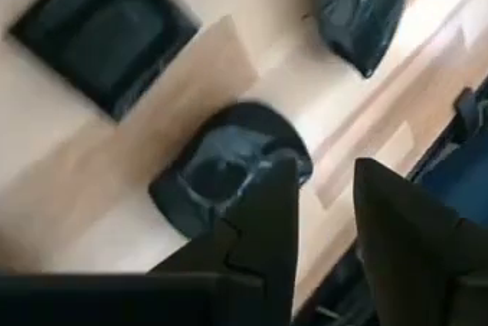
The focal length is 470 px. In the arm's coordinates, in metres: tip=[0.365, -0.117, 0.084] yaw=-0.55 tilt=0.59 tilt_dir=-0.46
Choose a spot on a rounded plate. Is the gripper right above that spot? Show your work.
Rounded plate: pixel (228, 162)
Where the gripper would land: (143, 69)
Error right in the picture: about 0.038 m
Error up in the picture: about -0.054 m
Picture right, in the arm's axes = (cos(yaw), sin(yaw)) = (cos(-0.55), sin(-0.55)) = (0.853, -0.523)
Picture up, in the arm's axes = (-sin(yaw), cos(yaw)) = (0.523, 0.853)
Move = error right * picture right + error up * picture up = 0.038 * (0.853, -0.523) + (-0.054) * (0.523, 0.853) = (0.004, -0.066) m
Goal = tip + move = (0.365, -0.117) + (0.004, -0.066) = (0.369, -0.183) m
Distance to move = sqrt(0.004^2 + (-0.066)^2) = 0.066 m
Lined up (within 0.02 m)? 0.066 >= 0.02, so no
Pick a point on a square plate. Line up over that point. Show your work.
Square plate: pixel (104, 25)
Where the gripper would land: (143, 69)
Error right in the picture: about -0.016 m
Error up in the picture: about 0.022 m
Picture right, in the arm's axes = (cos(yaw), sin(yaw)) = (cos(-0.55), sin(-0.55)) = (0.853, -0.523)
Picture up, in the arm's axes = (-sin(yaw), cos(yaw)) = (0.523, 0.853)
Move = error right * picture right + error up * picture up = -0.016 * (0.853, -0.523) + 0.022 * (0.523, 0.853) = (-0.002, 0.027) m
Goal = tip + move = (0.365, -0.117) + (-0.002, 0.027) = (0.363, -0.090) m
Distance to move = sqrt((-0.002)^2 + 0.027^2) = 0.027 m
Lined up before the move (within 0.02 m)? 0.027 >= 0.02, so no
